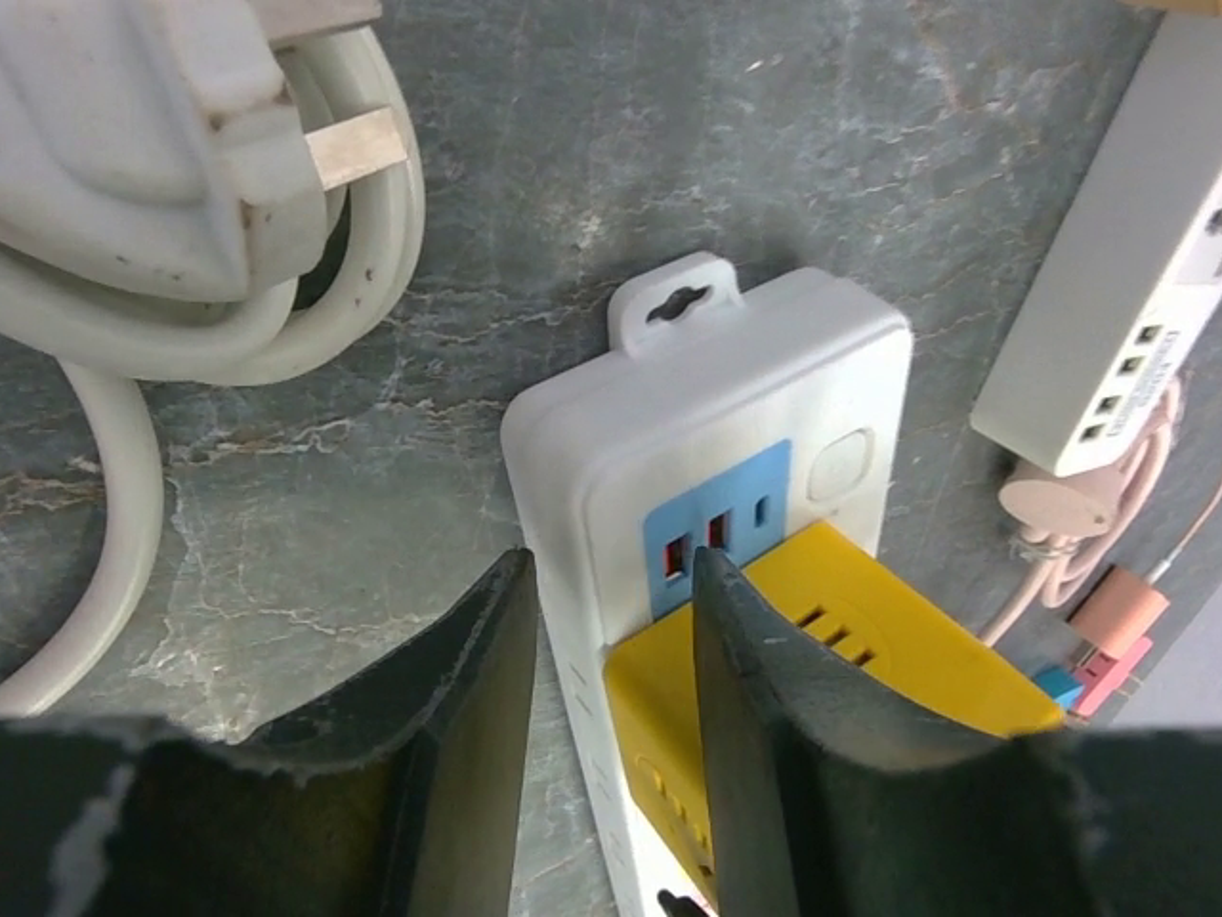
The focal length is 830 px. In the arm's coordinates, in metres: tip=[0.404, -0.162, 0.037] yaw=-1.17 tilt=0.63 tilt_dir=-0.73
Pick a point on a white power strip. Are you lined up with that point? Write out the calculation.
White power strip: pixel (1190, 176)
Spot straight below the gripper: (611, 564)
Gap right in the picture ≈ 0.169 m
Gap up in the picture ≈ 0.042 m
Picture right, in the arm's axes = (cos(yaw), sin(yaw)) = (cos(-1.17), sin(-1.17)) = (0.390, -0.921)
Picture up, in the arm's axes = (-sin(yaw), cos(yaw)) = (0.921, 0.390)
Move = gap right × picture right + gap up × picture up = 0.169 × (0.390, -0.921) + 0.042 × (0.921, 0.390) = (0.105, -0.139) m
New position = tip + move = (0.404, -0.162) + (0.105, -0.139) = (0.509, -0.301) m
Length of the move = √(0.105² + (-0.139)²) = 0.174 m
Lined up (within 0.02 m)? 0.174 ≥ 0.02, so no
